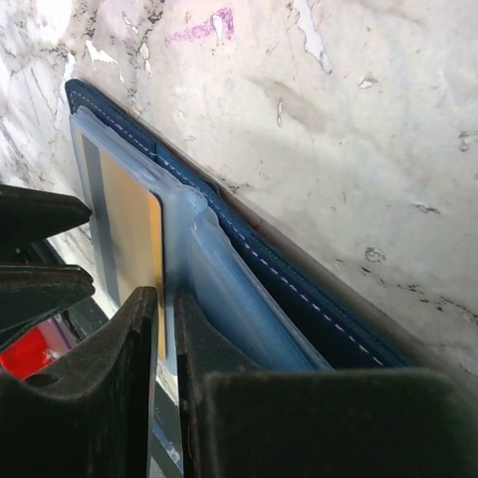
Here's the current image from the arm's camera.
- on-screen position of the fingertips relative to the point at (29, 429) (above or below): Above
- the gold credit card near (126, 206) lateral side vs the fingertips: Left
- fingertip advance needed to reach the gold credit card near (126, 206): 0.8in
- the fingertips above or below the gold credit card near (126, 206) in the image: Below
